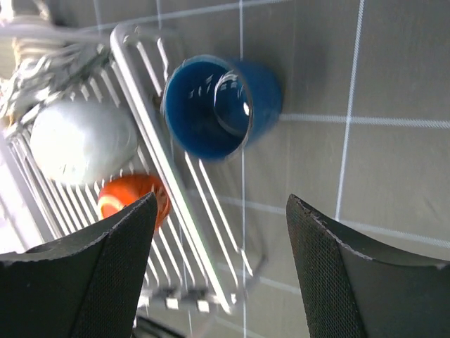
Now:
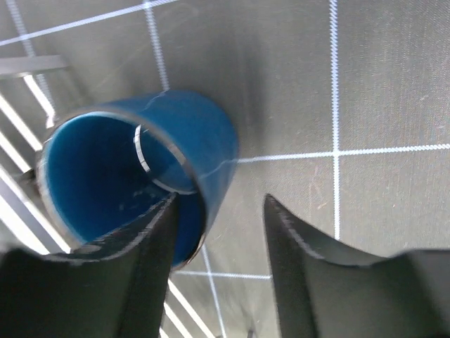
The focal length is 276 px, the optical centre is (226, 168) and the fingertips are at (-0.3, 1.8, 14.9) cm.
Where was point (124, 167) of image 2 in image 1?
[203, 106]
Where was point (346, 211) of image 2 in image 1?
[350, 165]
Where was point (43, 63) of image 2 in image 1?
[168, 33]
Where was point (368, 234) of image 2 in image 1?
[363, 185]
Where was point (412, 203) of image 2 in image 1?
[398, 163]
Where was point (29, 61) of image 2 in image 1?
[159, 30]
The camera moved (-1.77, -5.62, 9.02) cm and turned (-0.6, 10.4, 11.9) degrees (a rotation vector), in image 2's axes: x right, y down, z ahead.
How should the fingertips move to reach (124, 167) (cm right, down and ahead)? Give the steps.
Same point in image 1: (203, 106)
Lens distortion: small
Corrected for the turn = (203, 106) rotated by (0.6, -10.4, -11.9) degrees = (138, 112)
Shift in y = 112 - 167 = -55 px
Pixels from centre = 112 - 168 = -56 px
Depth = (focal length * move down - pixels from centre * move ahead) / shift = (276 * (-5.62) - (-56) * 9.02) / (-55) = (-1551.12 - (-505.12)) / (-55) = -1046 / (-55) = 19.0 cm
Right of the camera = (x - centre x) * depth / focal length = (124 - 226) * 19.0 / 276 = -7.0 cm
Down from the camera = (y - centre y) * depth / focal length = (167 - 168) * 19.0 / 276 = -0.1 cm
Offset = (right, down, depth) - fingertips = (-7.0, -0.1, 19.0) - (-0.3, 1.8, 14.9) = (-6.7, -1.9, 4.1) cm
Between the fingers? no
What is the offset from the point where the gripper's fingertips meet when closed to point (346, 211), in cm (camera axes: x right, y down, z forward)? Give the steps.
Same point in image 1: (350, 165)
Lens distortion: small
Corrected for the turn = (350, 165) rotated by (0.6, -10.4, -11.9) degrees = (291, 143)
Shift in y = 143 - 211 = -68 px
Pixels from centre = 143 - 168 = -25 px
Depth = (focal length * move down - pixels from centre * move ahead) / shift = (276 * (-5.62) - (-25) * 9.02) / (-68) = (-1551.12 - (-225.5)) / (-68) = -1325.62 / (-68) = 19.5 cm
Right of the camera ~ 8.6 cm
Down from the camera ~ 3.0 cm
Offset = (right, down, depth) - fingertips = (8.6, 3.0, 19.5) - (-0.3, 1.8, 14.9) = (8.9, 1.2, 4.6) cm
Between the fingers? no
